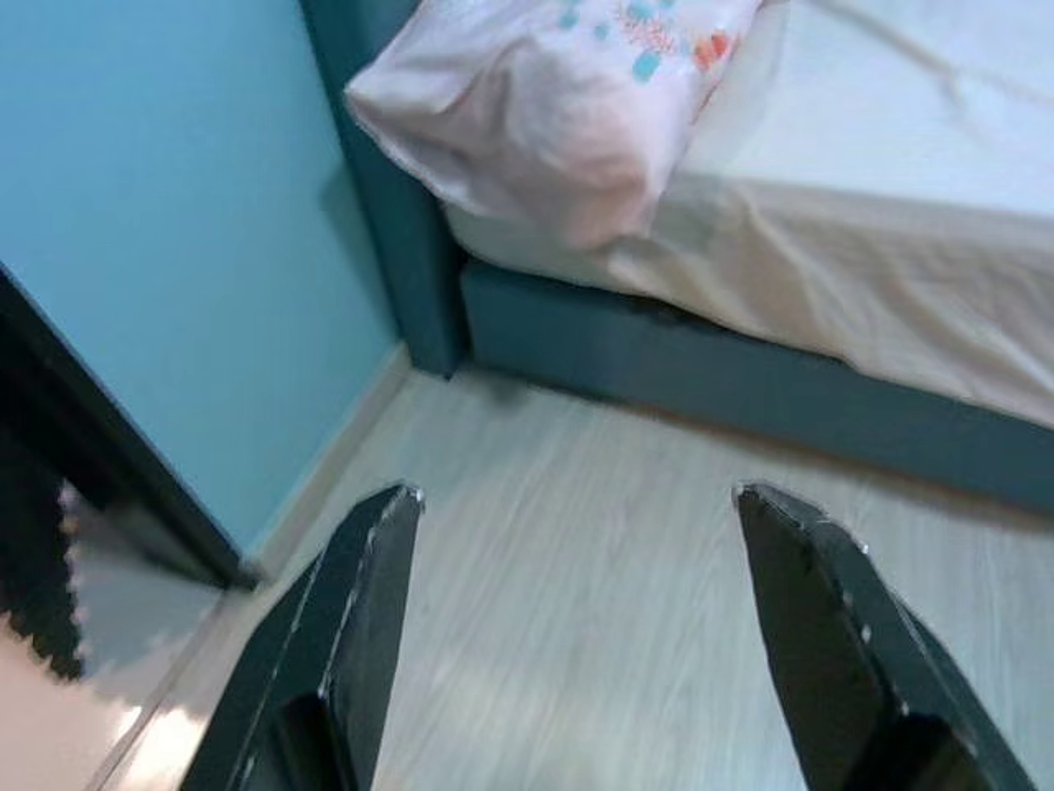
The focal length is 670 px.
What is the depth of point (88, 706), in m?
0.878
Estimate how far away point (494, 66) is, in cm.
67.0
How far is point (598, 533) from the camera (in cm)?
93.1
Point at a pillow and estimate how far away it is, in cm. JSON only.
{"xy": [547, 114], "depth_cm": 67.2}
